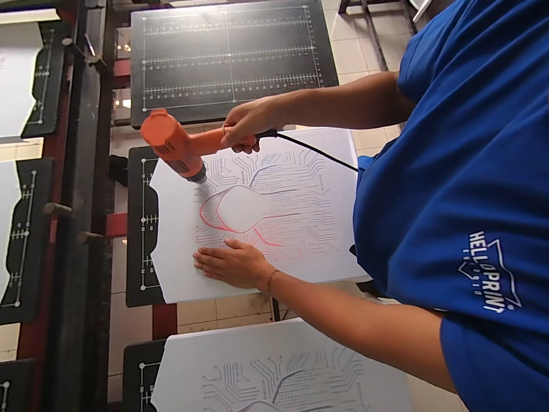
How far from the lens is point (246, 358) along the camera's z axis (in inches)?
20.36

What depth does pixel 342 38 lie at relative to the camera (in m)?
1.951

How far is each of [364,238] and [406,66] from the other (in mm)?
298

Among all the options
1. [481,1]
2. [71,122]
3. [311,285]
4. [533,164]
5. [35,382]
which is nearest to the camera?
[533,164]

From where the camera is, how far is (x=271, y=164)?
62.7 centimetres

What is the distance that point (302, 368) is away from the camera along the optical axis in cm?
51.2

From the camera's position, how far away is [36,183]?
606 millimetres

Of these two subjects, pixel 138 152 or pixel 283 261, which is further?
pixel 138 152

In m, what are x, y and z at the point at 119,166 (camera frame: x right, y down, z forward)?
(-1.006, -0.254, 1.524)

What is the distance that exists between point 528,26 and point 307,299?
1.330 ft

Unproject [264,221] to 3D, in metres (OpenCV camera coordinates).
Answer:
(-0.026, 0.038, 0.588)

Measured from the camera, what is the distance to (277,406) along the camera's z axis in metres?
0.496

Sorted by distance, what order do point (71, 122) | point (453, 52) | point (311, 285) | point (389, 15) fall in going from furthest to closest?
point (389, 15) → point (71, 122) → point (311, 285) → point (453, 52)

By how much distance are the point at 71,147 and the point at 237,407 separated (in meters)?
0.749

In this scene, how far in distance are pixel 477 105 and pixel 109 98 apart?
0.867 metres

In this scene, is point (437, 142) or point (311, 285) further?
point (311, 285)

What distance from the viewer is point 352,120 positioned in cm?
44.7

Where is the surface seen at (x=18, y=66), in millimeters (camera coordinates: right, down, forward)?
(-763, -416, 701)

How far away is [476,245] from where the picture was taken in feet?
0.721

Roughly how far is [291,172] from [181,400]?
0.566 meters

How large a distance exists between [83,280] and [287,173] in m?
0.539

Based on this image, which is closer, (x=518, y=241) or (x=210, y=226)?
(x=518, y=241)

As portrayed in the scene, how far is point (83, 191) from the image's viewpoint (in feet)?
1.984
